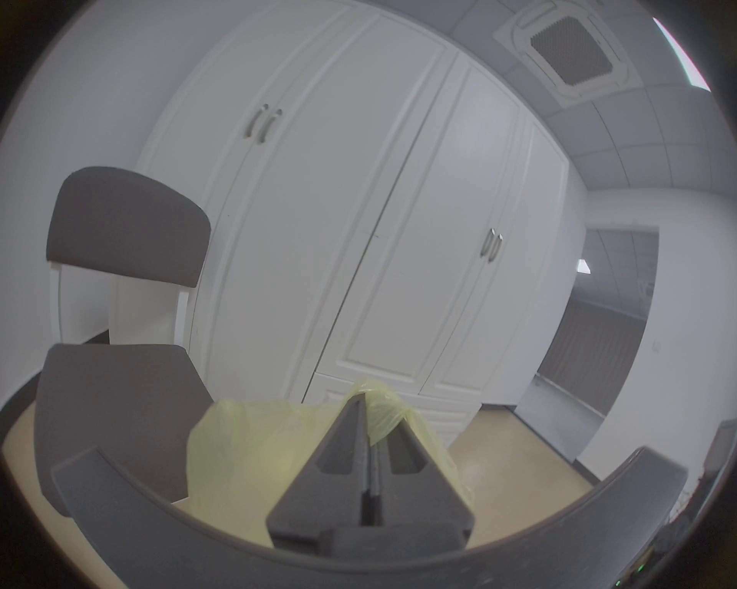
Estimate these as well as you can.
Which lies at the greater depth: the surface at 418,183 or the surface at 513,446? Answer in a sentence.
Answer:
The surface at 513,446 lies farther out.
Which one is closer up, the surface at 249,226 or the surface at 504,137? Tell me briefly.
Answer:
The surface at 249,226.
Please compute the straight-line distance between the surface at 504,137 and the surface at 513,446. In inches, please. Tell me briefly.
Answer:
Looks like 81.7 inches.
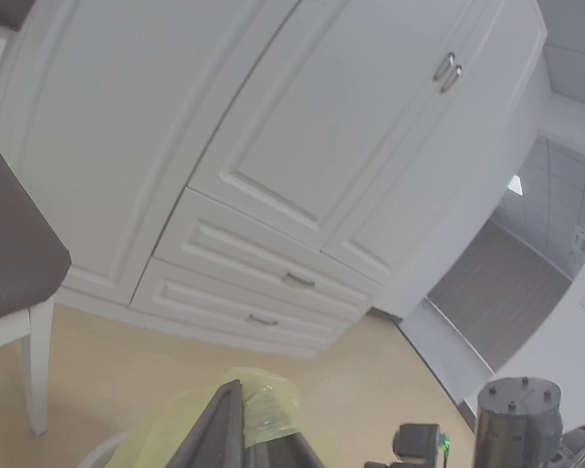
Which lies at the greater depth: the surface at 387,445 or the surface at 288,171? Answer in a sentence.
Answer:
The surface at 387,445 lies farther out.
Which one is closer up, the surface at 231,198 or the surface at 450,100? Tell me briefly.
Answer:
The surface at 231,198.
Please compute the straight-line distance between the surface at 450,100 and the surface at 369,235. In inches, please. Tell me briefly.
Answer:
Looks like 17.9 inches.
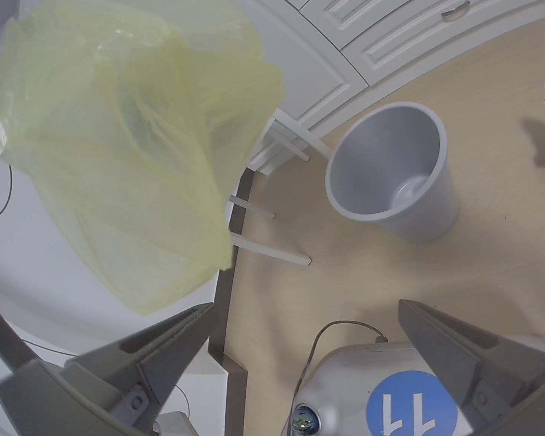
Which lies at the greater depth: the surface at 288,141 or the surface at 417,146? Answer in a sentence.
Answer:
The surface at 288,141 lies farther out.
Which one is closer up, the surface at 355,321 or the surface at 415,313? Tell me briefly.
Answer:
The surface at 415,313.
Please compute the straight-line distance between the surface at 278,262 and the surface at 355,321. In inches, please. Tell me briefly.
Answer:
Looks like 16.9 inches.
